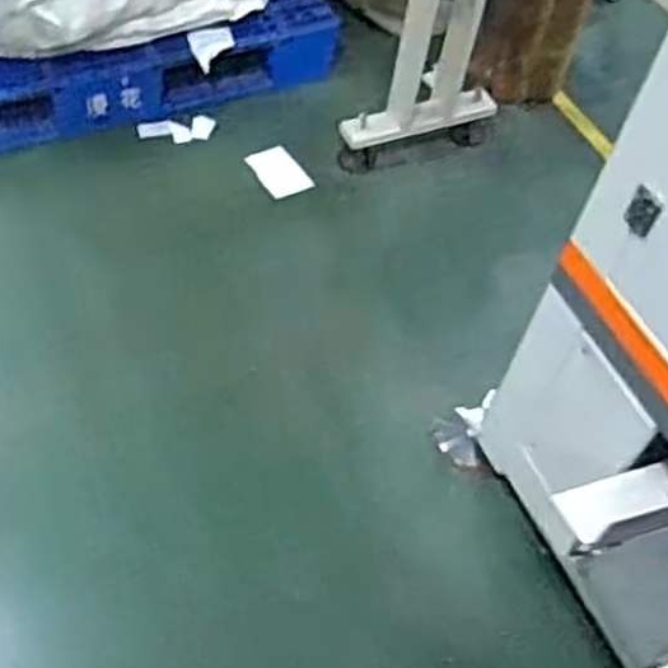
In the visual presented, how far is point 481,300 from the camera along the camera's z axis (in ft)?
7.89

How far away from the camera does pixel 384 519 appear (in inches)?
67.01

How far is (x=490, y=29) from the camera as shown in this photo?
2.48 m

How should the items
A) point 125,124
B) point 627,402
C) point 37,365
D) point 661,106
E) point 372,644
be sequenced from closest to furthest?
point 661,106
point 627,402
point 372,644
point 37,365
point 125,124

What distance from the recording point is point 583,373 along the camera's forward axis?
1.43 meters

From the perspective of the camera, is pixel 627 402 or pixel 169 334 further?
pixel 169 334

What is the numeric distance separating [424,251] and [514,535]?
100.0 cm

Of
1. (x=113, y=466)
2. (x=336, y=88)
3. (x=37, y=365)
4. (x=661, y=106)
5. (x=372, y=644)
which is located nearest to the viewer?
(x=661, y=106)

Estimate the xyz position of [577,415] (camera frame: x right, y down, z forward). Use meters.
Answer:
(0.371, 0.135, 1.453)

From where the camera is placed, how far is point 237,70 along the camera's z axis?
244.8 centimetres

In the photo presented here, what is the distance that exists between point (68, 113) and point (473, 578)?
1523 millimetres

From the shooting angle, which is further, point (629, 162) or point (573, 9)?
point (573, 9)

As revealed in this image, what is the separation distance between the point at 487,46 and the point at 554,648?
62.08 inches

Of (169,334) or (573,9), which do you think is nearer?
(169,334)

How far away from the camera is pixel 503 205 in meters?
2.45

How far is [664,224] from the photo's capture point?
1.25 meters

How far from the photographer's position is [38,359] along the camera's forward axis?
209.7cm

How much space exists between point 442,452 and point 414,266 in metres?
0.75

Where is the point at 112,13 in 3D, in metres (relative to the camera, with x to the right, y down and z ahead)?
(-0.530, -0.741, 2.189)

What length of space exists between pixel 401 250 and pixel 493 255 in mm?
228

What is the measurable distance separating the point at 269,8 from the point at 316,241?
58.6cm

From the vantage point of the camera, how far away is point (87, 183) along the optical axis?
245.5 centimetres

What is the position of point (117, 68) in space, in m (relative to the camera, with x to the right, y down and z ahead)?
(-0.547, -0.651, 2.296)
